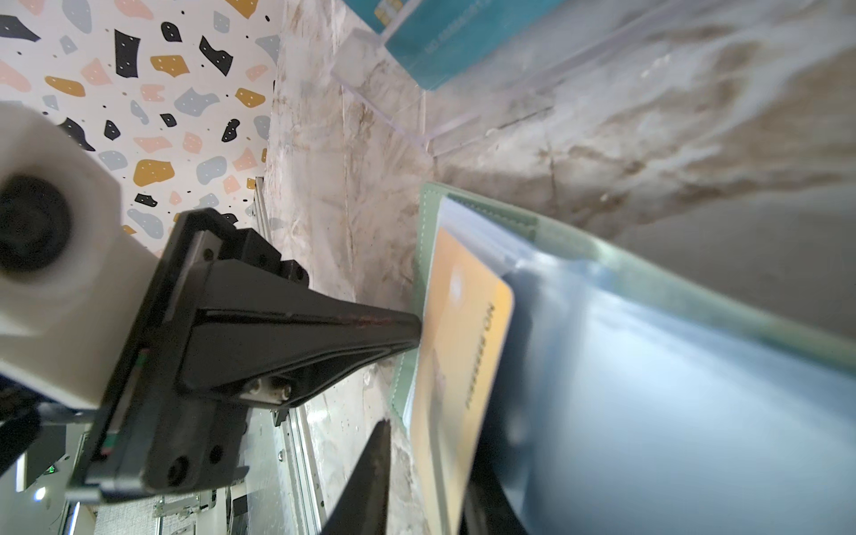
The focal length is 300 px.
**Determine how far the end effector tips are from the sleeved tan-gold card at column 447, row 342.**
2.9 cm

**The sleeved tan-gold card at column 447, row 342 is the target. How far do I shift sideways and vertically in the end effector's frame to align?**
right: 0.9 cm, up: 2.5 cm

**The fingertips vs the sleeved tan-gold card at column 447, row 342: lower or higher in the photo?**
lower

